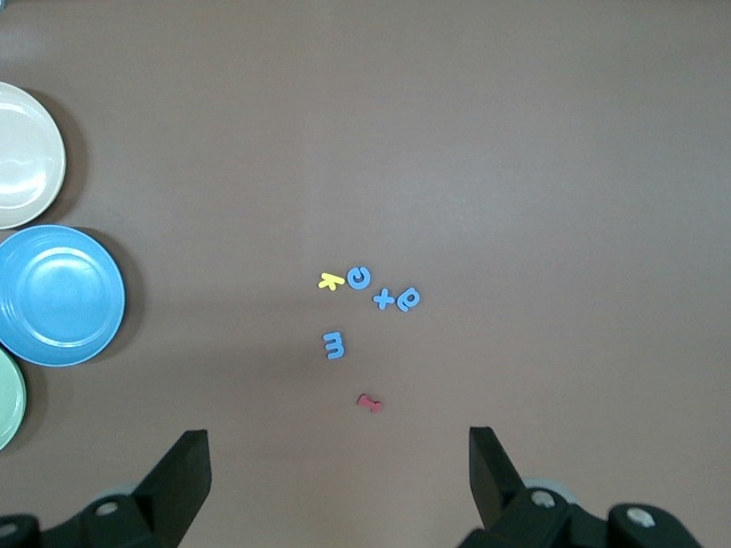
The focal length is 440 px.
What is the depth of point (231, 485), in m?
0.655
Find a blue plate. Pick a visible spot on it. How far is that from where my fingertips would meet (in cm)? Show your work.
Where the fingertips would meet: pixel (338, 436), depth ≈ 16.4 cm
Blue plate: pixel (57, 293), depth ≈ 62.9 cm
Forward = object depth − fingertip depth = 62.9 − 16.4 = 46.5 cm
Right of the fingertips ≈ -43.5 cm
Down from the fingertips ≈ -3.4 cm
Total distance = √(forward² + right² + down²) = √(46.5² + (-43.5)² + (-3.4)²) = 63.8 cm
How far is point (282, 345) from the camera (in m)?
0.637
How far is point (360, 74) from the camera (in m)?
0.604
